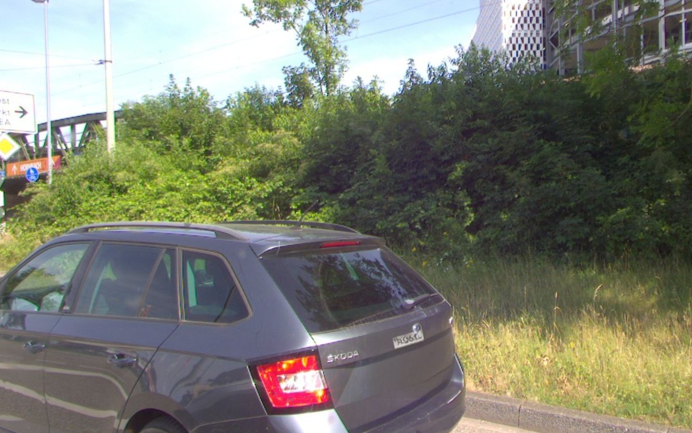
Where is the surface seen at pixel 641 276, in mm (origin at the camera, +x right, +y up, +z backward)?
(4703, -920, -8418)

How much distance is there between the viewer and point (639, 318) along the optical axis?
231 inches

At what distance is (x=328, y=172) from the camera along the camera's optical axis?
44.0ft

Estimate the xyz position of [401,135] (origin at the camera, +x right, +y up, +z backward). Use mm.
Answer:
(1116, 1559, -11099)

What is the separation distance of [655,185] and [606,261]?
1.77m

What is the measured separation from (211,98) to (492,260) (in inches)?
677

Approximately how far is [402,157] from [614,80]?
560cm

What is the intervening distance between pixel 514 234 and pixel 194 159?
13.7 meters

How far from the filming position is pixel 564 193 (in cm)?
978

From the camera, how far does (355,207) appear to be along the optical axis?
42.1ft

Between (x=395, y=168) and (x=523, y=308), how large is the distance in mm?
5627

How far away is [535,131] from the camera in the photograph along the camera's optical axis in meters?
12.2

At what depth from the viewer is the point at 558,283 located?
323 inches

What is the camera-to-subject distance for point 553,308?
698 centimetres

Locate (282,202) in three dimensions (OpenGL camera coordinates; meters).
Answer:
(-1.50, 0.32, -13.99)

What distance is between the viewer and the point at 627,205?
9.68 m

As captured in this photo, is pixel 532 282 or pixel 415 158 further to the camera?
pixel 415 158

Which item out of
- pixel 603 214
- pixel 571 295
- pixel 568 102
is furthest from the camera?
pixel 568 102

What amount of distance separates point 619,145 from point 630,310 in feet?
22.7

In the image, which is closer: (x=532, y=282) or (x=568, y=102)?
(x=532, y=282)

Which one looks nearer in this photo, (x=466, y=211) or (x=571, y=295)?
(x=571, y=295)

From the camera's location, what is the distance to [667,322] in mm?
6273

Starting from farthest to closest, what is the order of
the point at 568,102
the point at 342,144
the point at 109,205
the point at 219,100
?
the point at 219,100, the point at 109,205, the point at 342,144, the point at 568,102
